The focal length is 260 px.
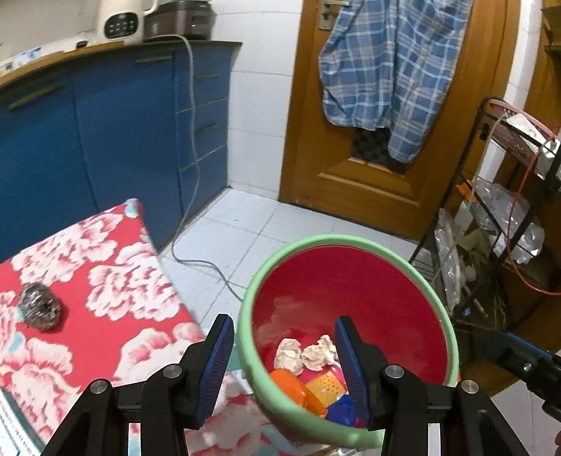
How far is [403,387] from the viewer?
0.203 ft

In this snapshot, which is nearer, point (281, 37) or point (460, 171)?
point (460, 171)

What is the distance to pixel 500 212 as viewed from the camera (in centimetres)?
40.3

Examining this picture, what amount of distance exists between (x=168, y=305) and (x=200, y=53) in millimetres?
945

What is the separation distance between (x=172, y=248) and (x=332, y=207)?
2.497 feet

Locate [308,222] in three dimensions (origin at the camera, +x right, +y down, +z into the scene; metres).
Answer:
(0.134, -0.029, 1.248)

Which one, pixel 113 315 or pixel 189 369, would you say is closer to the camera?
pixel 189 369

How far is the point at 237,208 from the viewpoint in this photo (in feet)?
4.188

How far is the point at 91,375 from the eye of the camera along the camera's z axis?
0.142 meters

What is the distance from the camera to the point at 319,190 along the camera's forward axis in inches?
48.40

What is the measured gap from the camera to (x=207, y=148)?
1.084 m

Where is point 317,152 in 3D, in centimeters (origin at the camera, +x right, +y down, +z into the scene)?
(16.3, -33.7, 111.8)

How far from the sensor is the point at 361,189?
114.8 centimetres

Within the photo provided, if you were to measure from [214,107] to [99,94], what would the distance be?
0.593 m

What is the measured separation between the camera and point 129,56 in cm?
51.1

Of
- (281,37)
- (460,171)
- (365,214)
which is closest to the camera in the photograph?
(460,171)

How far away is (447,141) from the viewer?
868mm

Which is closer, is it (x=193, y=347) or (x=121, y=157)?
(x=193, y=347)

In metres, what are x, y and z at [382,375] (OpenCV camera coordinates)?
(0.033, 0.047, 0.070)

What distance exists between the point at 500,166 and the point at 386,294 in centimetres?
86.0

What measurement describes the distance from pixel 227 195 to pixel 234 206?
0.367ft

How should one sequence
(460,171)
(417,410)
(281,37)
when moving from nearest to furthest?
(417,410)
(460,171)
(281,37)

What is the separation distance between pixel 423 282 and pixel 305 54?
96.9 centimetres
